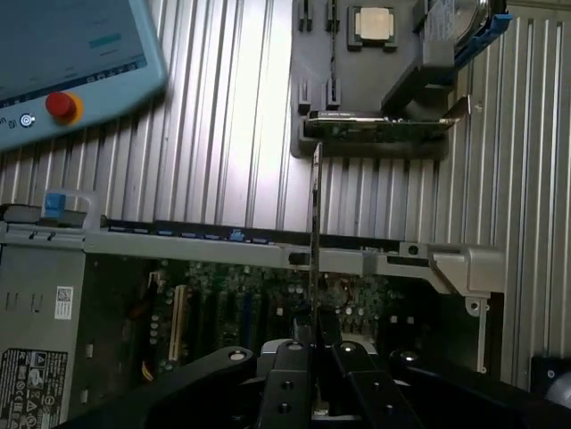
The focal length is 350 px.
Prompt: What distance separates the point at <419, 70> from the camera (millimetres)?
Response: The depth is 333mm.

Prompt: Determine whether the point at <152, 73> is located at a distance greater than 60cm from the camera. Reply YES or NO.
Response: NO

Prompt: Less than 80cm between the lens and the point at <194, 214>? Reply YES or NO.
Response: YES

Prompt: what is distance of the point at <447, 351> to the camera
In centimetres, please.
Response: It's roughly 34.9cm from the lens.

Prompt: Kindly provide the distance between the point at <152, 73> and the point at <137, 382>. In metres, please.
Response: approx 0.362m

